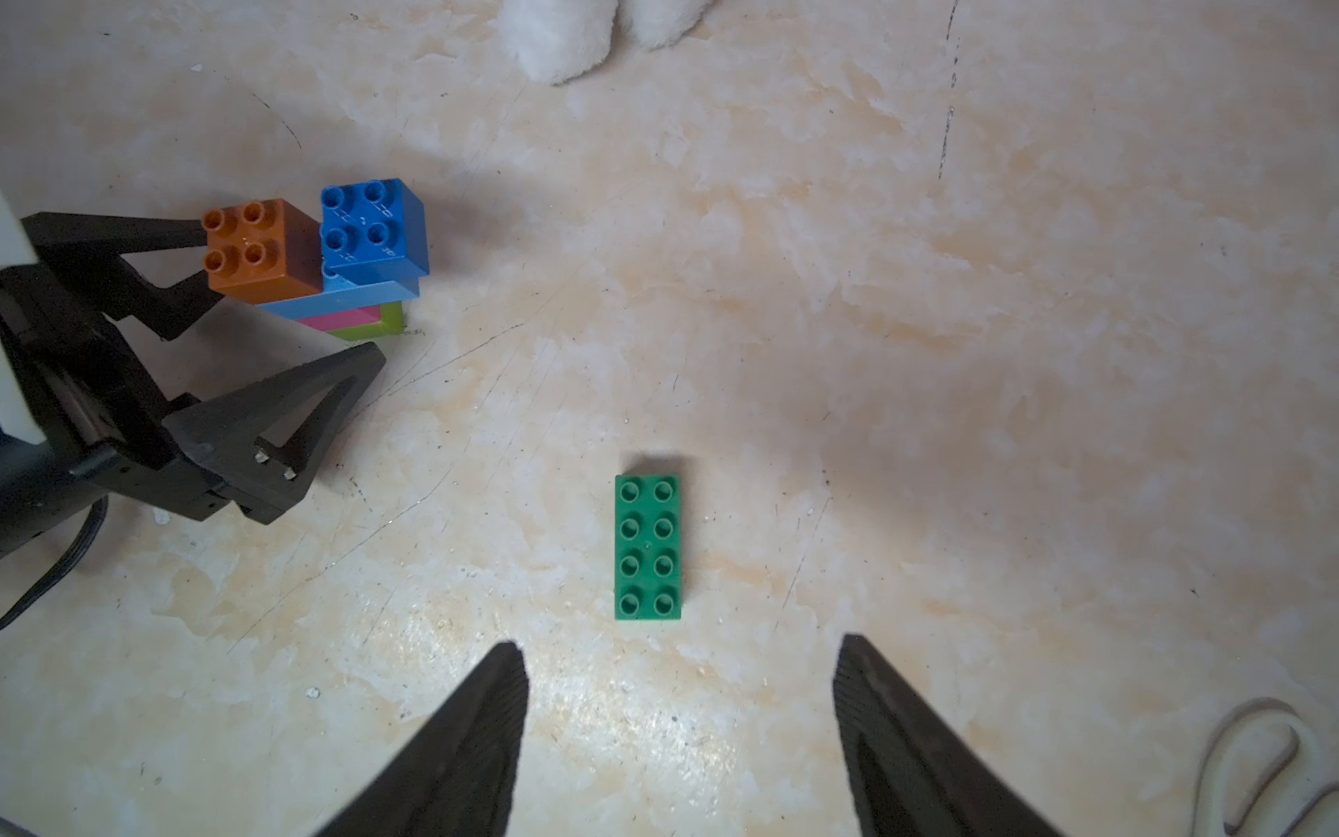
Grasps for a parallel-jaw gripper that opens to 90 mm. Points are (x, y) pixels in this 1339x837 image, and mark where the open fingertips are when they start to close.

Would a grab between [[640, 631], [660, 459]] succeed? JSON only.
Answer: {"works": true}

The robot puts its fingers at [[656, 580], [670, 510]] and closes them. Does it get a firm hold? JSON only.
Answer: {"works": false, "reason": "too_narrow"}

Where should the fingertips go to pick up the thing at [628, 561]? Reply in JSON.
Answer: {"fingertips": [[598, 543], [697, 543]]}

